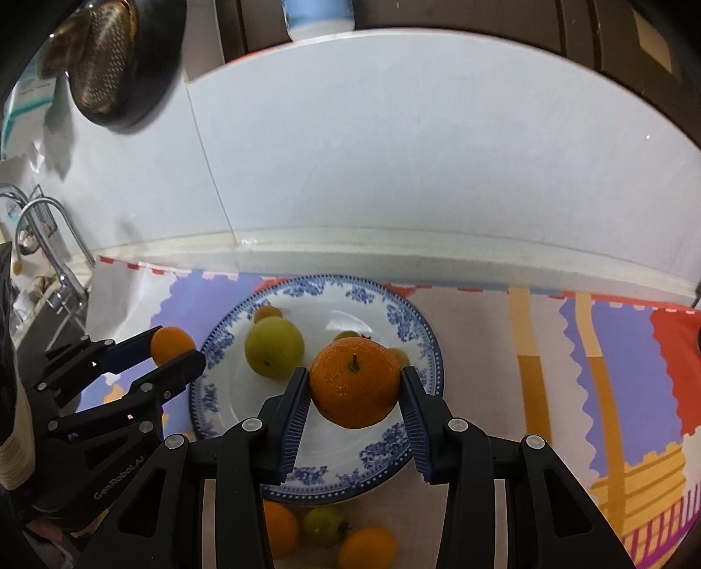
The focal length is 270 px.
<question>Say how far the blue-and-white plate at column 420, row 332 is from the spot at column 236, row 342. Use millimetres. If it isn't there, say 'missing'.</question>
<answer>approx. 171 mm</answer>
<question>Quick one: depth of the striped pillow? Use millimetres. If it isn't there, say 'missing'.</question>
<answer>missing</answer>
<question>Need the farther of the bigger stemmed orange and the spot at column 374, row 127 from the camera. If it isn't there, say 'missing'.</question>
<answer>the spot at column 374, row 127</answer>
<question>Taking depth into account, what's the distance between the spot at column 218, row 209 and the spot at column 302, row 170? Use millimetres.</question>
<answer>approx. 119 mm</answer>
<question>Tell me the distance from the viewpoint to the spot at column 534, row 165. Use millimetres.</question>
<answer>approx. 169 mm</answer>
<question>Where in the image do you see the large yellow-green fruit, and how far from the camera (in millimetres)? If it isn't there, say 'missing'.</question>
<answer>column 274, row 345, 194 mm</answer>
